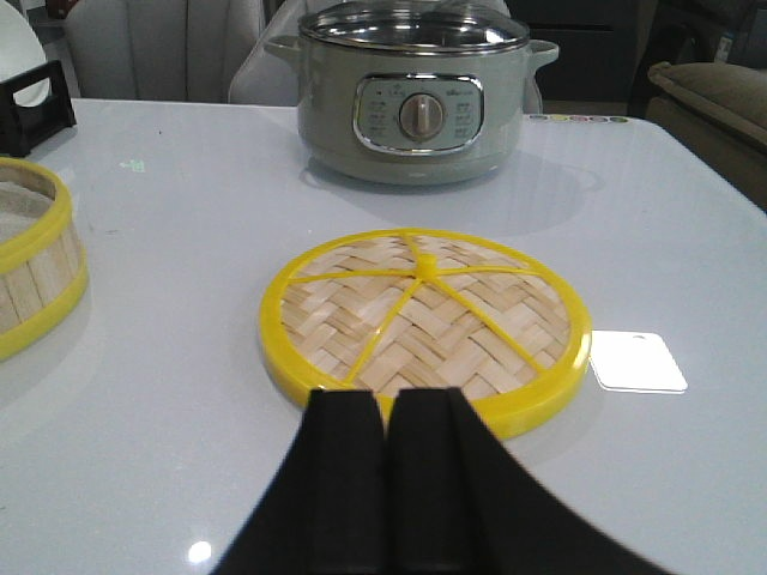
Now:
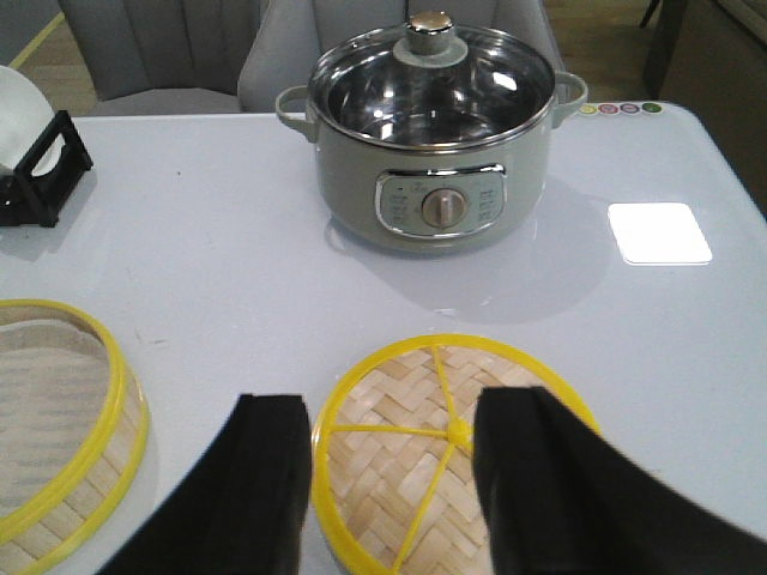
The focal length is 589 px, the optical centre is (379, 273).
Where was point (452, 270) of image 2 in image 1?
[427, 202]
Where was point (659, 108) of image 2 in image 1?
[626, 120]
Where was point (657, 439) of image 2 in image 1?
[641, 317]
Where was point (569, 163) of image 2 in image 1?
[544, 146]
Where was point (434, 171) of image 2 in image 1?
[413, 74]
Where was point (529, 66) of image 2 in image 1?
[504, 25]
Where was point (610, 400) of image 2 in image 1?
[590, 290]
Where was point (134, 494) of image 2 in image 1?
[57, 332]
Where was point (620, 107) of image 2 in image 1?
[589, 118]
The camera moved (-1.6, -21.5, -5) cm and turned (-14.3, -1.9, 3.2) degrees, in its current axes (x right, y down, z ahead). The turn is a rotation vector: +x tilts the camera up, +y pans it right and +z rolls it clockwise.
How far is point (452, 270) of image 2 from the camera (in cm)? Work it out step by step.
Same point in image 1: (427, 202)
Lens distortion: small
Without the rotation = (427, 202) rotated by (14.3, 1.9, -3.2) degrees = (442, 41)
Disparity in y = 41 - 270 = -229 px
Pixels from centre = 41 - 273 = -232 px
Depth = (focal length * move down - pixels from centre * move ahead) / disparity = (589 * (-21.5) - (-232) * (-5)) / (-229) = (-12663.5 - 1160) / (-229) = -13823.5 / (-229) = 60.4 cm
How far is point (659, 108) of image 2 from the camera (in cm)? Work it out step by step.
Same point in image 1: (626, 120)
Lens distortion: small
Without the rotation = (626, 120) rotated by (14.3, 1.9, -3.2) degrees = (664, -72)
Disparity in y = -72 - 108 = -180 px
Pixels from centre = -72 - 273 = -345 px
Depth = (focal length * move down - pixels from centre * move ahead) / disparity = (589 * (-21.5) - (-345) * (-5)) / (-180) = (-12663.5 - 1725) / (-180) = -14388.5 / (-180) = 79.9 cm
